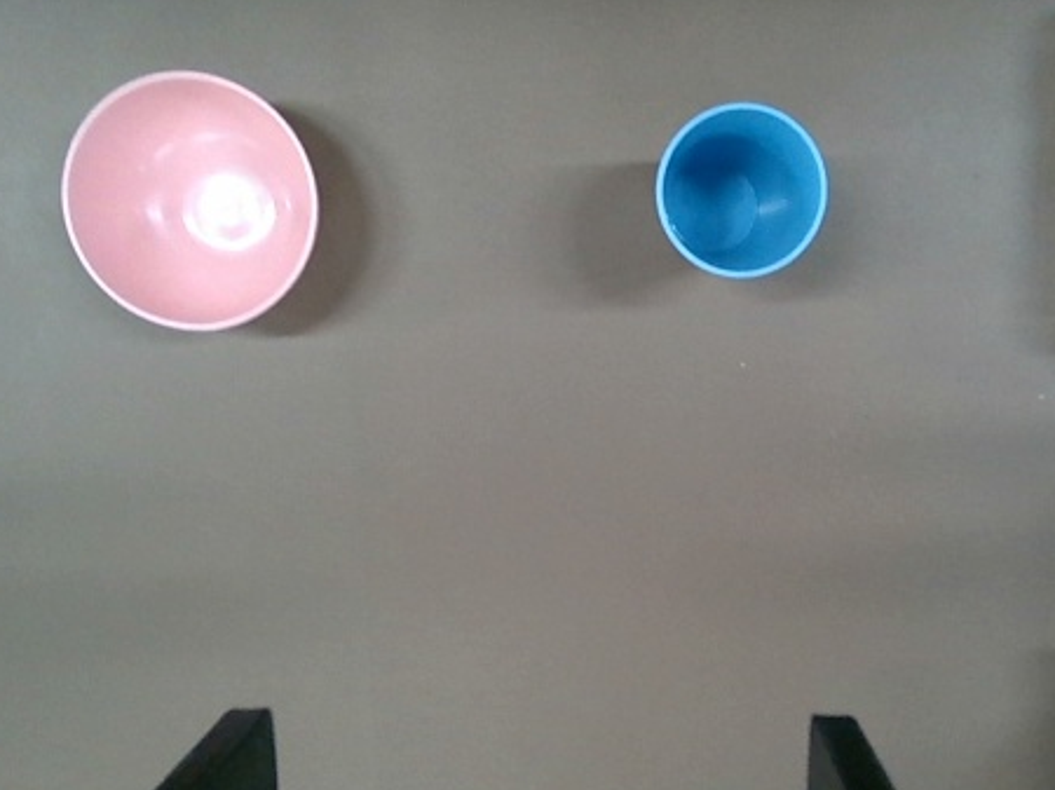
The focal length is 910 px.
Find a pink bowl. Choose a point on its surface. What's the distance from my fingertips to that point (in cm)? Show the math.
Where the fingertips would meet: pixel (550, 734), depth ≈ 16.4 cm
Pink bowl: pixel (191, 195), depth ≈ 51.9 cm
Ahead = object depth − fingertip depth = 51.9 − 16.4 = 35.5 cm
Right of the fingertips ≈ -23.0 cm
Down from the fingertips ≈ -18.0 cm
Total distance = √(ahead² + right² + down²) = √(35.5² + (-23.0)² + (-18.0)²) = 46.0 cm
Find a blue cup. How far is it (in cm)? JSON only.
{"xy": [742, 179], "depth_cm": 53.3}
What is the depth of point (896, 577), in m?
0.577
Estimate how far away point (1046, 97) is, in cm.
53.8
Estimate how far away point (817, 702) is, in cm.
58.8
